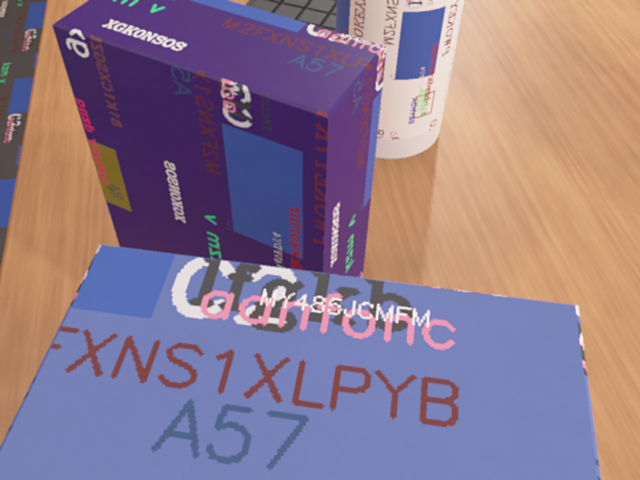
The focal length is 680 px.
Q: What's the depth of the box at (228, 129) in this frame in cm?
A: 20.0 centimetres
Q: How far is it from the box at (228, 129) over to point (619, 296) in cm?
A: 23.5 centimetres
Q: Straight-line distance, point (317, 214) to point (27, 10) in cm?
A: 198.8 centimetres
